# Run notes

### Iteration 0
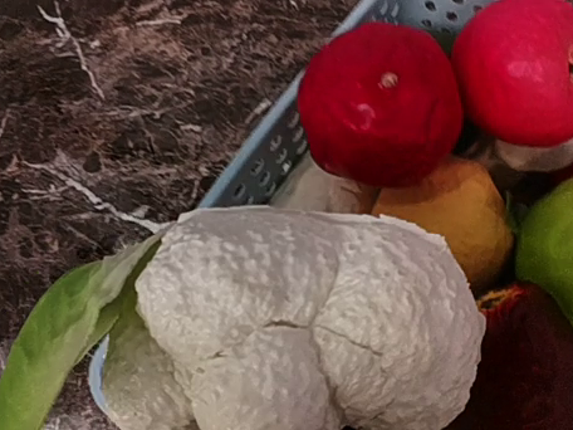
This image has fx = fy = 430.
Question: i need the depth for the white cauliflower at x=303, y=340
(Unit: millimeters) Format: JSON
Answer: {"value_mm": 78}


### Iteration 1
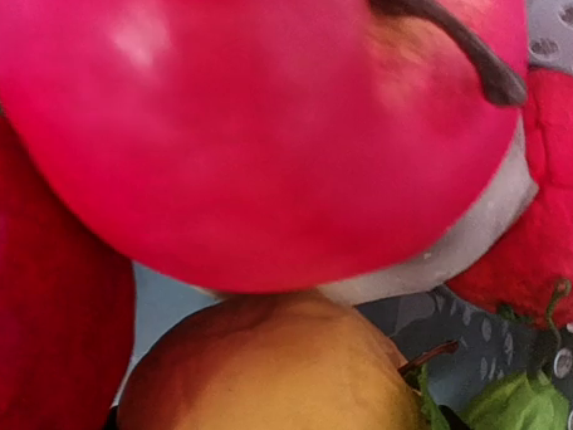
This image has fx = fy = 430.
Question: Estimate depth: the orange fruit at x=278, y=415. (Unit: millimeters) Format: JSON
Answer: {"value_mm": 66}


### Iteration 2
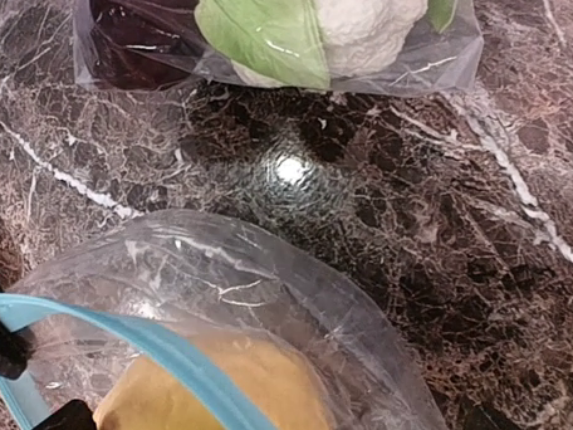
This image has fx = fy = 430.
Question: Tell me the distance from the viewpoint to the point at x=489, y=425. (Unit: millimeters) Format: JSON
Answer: {"value_mm": 81}

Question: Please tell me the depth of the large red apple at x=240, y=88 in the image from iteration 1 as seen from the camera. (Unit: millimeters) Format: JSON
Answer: {"value_mm": 37}


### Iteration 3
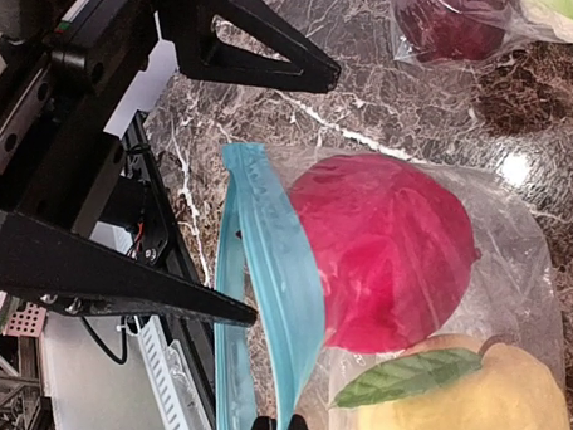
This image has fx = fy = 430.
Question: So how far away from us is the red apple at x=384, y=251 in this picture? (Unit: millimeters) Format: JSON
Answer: {"value_mm": 118}

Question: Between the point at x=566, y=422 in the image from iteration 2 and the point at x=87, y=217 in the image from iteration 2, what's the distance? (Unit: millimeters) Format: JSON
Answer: {"value_mm": 275}

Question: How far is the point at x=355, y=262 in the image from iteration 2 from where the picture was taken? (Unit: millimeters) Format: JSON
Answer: {"value_mm": 188}

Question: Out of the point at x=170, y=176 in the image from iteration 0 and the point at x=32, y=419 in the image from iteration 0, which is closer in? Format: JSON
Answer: {"value": "point at x=32, y=419 in the image from iteration 0"}

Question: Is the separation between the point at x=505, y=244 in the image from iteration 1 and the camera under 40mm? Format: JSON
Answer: {"value": false}

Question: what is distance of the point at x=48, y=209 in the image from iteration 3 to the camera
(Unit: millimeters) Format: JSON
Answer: {"value_mm": 136}

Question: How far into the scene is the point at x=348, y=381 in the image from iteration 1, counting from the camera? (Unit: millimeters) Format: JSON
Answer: {"value_mm": 70}

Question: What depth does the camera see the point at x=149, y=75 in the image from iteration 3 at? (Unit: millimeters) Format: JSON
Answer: {"value_mm": 619}

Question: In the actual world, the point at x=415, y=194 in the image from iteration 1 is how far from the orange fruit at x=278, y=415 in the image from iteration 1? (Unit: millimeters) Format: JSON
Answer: {"value_mm": 43}

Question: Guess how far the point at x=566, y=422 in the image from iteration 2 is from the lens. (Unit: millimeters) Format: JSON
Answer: {"value_mm": 142}

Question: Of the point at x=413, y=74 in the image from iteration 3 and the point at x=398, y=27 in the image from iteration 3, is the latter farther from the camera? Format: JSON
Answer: {"value": false}

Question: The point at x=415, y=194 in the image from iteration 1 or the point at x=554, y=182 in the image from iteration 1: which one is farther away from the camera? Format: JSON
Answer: {"value": "point at x=554, y=182 in the image from iteration 1"}

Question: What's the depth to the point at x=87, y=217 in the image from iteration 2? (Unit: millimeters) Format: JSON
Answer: {"value_mm": 244}

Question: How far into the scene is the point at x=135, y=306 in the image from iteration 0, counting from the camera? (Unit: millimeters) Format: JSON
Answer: {"value_mm": 89}

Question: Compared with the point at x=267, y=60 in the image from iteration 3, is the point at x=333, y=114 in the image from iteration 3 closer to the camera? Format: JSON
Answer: {"value": false}

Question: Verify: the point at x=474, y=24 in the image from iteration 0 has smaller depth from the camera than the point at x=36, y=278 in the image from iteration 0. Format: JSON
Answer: {"value": true}

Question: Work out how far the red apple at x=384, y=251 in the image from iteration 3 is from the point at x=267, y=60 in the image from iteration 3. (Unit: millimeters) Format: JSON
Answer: {"value_mm": 97}

